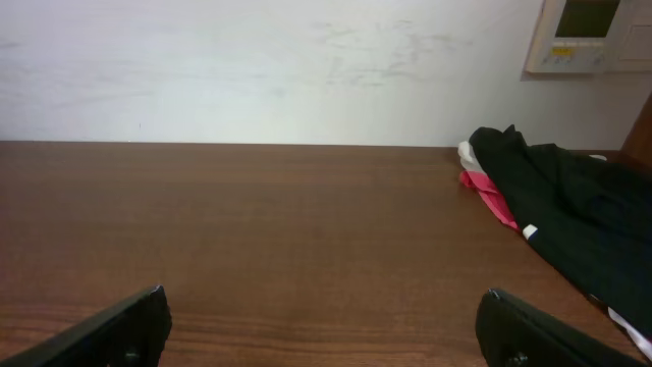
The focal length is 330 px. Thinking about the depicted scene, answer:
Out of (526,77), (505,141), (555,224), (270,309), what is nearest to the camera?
(270,309)

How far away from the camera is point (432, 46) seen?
0.547 meters

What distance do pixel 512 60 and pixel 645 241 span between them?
0.344 metres

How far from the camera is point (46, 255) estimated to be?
1.174 feet

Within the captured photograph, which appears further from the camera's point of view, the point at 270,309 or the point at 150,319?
the point at 270,309

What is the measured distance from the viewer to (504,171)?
0.464 metres

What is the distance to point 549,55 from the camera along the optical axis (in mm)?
547

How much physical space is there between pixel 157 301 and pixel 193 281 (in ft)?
0.863

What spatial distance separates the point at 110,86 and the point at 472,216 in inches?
24.64

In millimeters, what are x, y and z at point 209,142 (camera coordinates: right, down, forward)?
(-217, -76, 629)

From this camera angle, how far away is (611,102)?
59.2cm

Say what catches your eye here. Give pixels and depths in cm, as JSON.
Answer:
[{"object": "wall control panel", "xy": [590, 34], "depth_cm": 53.0}]

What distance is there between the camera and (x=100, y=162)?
0.553 meters

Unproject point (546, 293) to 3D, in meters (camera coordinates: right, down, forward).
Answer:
(0.218, 0.108, 0.320)

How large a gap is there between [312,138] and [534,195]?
36.9cm

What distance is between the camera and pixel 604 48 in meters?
0.541

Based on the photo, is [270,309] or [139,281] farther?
[139,281]

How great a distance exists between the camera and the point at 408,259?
1.179 feet
